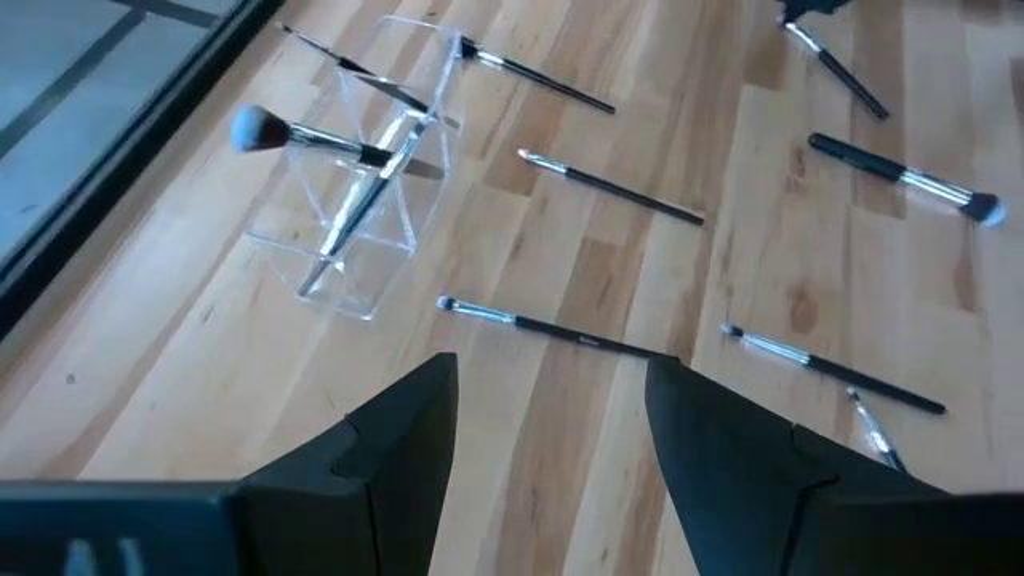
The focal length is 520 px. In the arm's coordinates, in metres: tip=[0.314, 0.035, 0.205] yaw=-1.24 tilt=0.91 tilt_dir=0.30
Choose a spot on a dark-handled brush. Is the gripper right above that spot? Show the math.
Dark-handled brush: at (980, 205)
Going straight down, the gripper lands at: (522, 524)
Error right in the picture ≈ 0.331 m
Error up in the picture ≈ 0.208 m
Picture right, in the arm's axes = (cos(yaw), sin(yaw)) = (cos(-1.24), sin(-1.24)) = (0.325, -0.946)
Picture up, in the arm's axes = (-sin(yaw), cos(yaw)) = (0.946, 0.325)
Move = error right × picture right + error up × picture up = 0.331 × (0.325, -0.946) + 0.208 × (0.946, 0.325) = (0.304, -0.246) m
New position = tip + move = (0.314, 0.035) + (0.304, -0.246) = (0.618, -0.211) m
Length of the move = √(0.304² + (-0.246)²) = 0.391 m
Lined up (within 0.02 m)? 0.391 ≥ 0.02, so no
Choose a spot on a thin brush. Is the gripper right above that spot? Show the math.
Thin brush: at (474, 53)
Going straight down, the gripper lands at: (522, 524)
Error right in the picture ≈ -0.038 m
Error up in the picture ≈ 0.361 m
Picture right, in the arm's axes = (cos(yaw), sin(yaw)) = (cos(-1.24), sin(-1.24)) = (0.325, -0.946)
Picture up, in the arm's axes = (-sin(yaw), cos(yaw)) = (0.946, 0.325)
Move = error right × picture right + error up × picture up = -0.038 × (0.325, -0.946) + 0.361 × (0.946, 0.325) = (0.329, 0.153) m
New position = tip + move = (0.314, 0.035) + (0.329, 0.153) = (0.643, 0.188) m
Length of the move = √(0.329² + 0.153²) = 0.363 m
Lined up (within 0.02 m)? 0.363 ≥ 0.02, so no
